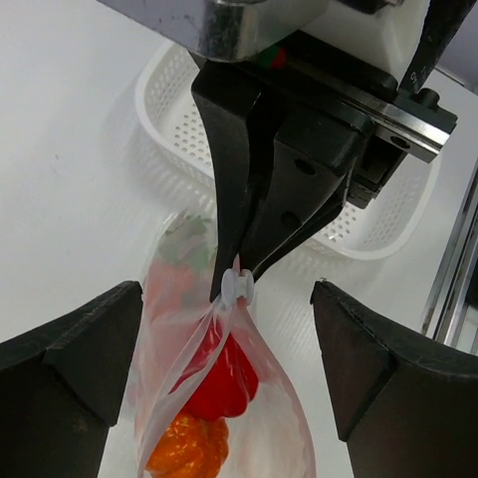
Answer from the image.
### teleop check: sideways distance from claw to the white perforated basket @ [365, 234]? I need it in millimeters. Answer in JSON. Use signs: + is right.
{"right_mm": 170}

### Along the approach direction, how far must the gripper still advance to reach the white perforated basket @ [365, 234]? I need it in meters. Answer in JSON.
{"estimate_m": 0.250}

